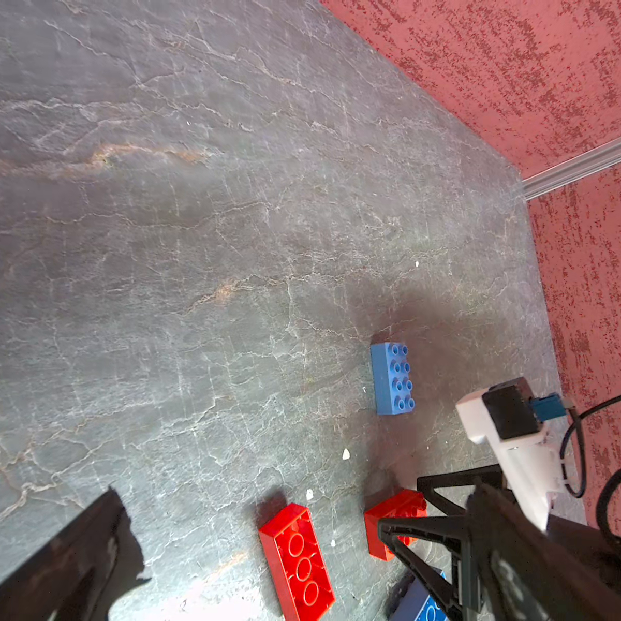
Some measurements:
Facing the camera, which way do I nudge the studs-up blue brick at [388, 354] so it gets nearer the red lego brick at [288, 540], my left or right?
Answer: right
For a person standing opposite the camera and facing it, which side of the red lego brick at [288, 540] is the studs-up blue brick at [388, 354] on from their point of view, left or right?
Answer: left
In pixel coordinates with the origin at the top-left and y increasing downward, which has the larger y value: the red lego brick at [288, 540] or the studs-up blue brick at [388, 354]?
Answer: the red lego brick
